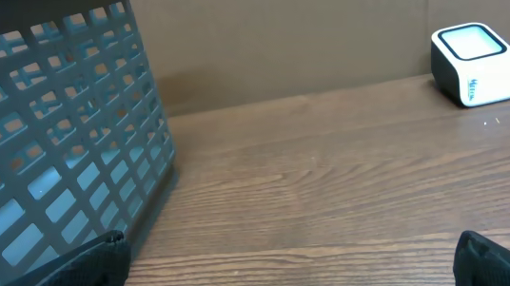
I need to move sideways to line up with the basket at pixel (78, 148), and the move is 0.19 meters left.
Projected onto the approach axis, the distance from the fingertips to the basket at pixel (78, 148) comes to 0.17 meters.
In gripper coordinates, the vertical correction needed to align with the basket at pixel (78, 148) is 0.06 meters down.
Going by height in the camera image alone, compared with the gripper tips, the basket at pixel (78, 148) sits higher.
